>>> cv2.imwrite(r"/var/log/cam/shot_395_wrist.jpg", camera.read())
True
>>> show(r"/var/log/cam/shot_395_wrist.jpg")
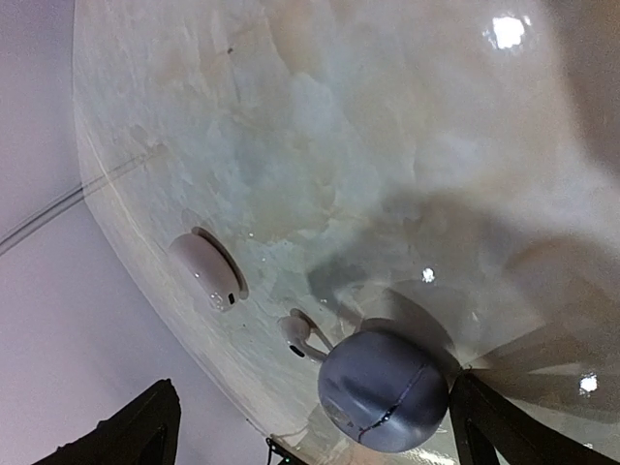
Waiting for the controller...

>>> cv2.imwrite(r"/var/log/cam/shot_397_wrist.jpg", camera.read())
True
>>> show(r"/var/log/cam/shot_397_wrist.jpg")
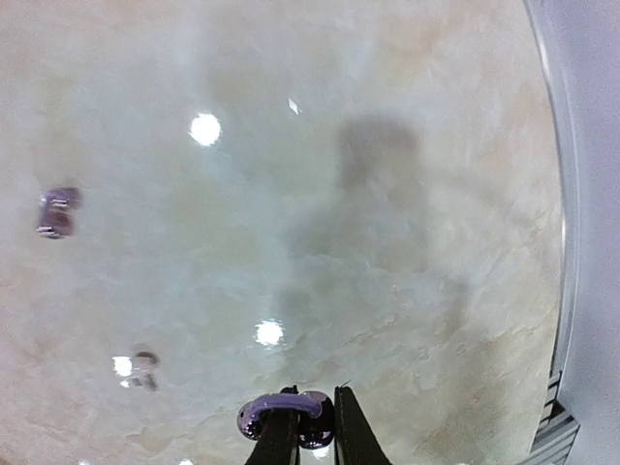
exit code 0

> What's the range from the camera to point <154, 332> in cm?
About 17.5 centimetres
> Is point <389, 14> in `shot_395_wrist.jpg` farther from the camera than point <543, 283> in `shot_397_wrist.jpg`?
No
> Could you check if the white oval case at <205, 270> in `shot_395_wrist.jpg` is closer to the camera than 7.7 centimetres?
No
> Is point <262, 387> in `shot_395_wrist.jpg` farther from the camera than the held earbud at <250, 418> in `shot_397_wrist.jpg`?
Yes
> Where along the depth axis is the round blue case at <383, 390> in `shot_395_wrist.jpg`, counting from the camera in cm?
About 9.2 centimetres
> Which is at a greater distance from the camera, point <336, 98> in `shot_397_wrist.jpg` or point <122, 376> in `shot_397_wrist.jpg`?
Point <122, 376> in `shot_397_wrist.jpg`
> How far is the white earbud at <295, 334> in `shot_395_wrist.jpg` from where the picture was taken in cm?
About 14.5 centimetres
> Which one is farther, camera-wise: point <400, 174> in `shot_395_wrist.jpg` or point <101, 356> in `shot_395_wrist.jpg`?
Point <101, 356> in `shot_395_wrist.jpg`
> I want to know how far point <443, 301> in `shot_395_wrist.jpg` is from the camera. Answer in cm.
About 8.3 centimetres
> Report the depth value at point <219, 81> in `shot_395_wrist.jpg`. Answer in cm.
About 9.3 centimetres
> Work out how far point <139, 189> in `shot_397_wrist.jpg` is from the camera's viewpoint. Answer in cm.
About 15.4 centimetres
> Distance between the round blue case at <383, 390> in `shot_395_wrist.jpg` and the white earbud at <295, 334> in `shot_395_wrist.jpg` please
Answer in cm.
About 6.1 centimetres
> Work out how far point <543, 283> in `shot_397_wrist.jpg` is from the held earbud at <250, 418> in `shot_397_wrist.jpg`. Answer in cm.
About 21.3 centimetres
